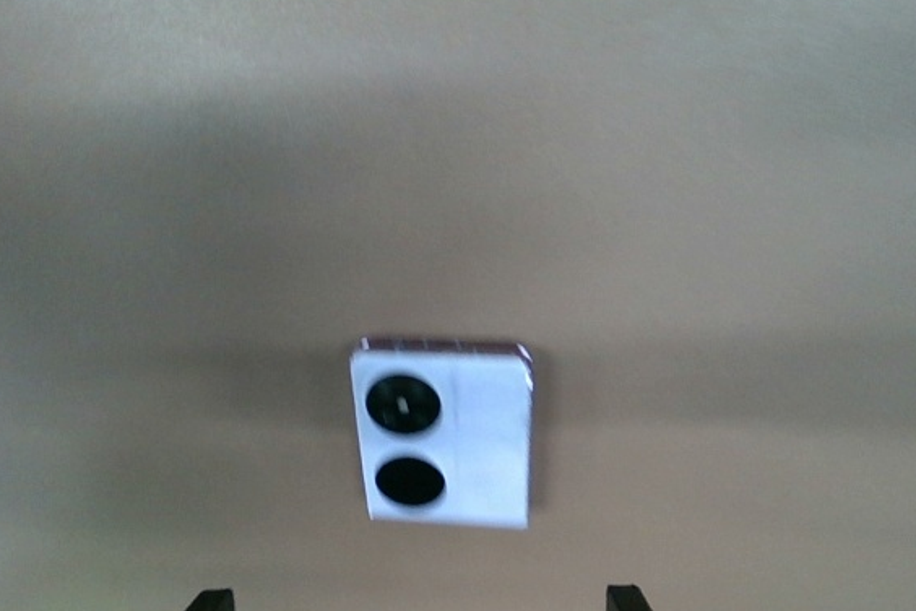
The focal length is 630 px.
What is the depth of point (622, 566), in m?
0.31
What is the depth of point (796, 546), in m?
0.29
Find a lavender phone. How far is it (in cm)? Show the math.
Pixel: (442, 436)
Edges: (358, 429), (532, 436)
Size in the image = √((532 − 358)² + (436 − 429)²) = 174 px
Actual size ≈ 7.4 cm
Distance = focal length × actual size / size in the image = 630 × 7.4 / 174 = 26.8 cm
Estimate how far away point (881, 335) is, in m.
0.24
